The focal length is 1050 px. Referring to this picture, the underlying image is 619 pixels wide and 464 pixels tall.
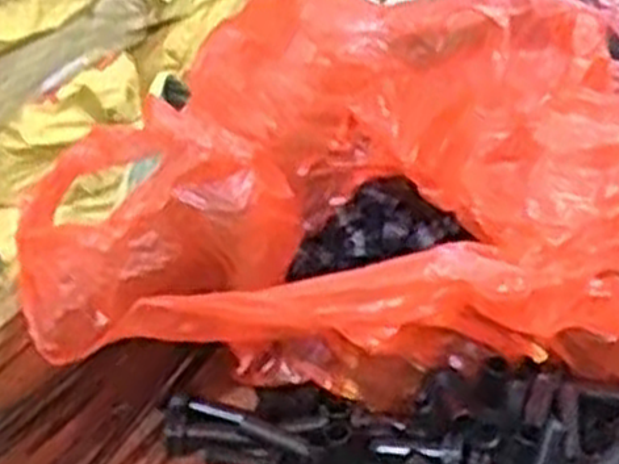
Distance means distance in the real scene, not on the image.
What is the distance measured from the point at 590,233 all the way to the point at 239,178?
15.3cm

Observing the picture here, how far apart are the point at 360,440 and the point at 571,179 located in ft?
0.475

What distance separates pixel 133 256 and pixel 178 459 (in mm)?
94

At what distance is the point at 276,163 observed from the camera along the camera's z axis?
1.548 feet

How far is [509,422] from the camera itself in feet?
1.398

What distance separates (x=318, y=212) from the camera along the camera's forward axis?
51.6 cm

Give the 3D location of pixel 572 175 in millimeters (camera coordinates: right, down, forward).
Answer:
(92, -20, 371)

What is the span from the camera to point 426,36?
0.458 meters

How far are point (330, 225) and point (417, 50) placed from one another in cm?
10.0

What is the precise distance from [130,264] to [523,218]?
161 mm

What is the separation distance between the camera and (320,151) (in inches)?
18.98

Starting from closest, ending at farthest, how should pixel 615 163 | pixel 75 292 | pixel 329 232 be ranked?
1. pixel 615 163
2. pixel 75 292
3. pixel 329 232

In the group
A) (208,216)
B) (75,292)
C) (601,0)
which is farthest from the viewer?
(601,0)

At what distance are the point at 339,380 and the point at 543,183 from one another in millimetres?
143

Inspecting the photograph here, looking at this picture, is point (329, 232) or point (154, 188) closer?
point (154, 188)

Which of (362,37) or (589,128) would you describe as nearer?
(589,128)

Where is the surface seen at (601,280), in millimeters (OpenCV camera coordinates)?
(110, 18, 394)

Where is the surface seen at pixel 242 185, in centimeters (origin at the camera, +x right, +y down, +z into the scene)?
(-2.8, -1.9, 45.0)

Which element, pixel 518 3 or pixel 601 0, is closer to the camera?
pixel 518 3

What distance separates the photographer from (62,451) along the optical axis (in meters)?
0.460

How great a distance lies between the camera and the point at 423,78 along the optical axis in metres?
0.458

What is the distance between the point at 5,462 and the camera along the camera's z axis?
0.434 metres

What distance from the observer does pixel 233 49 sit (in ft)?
1.661
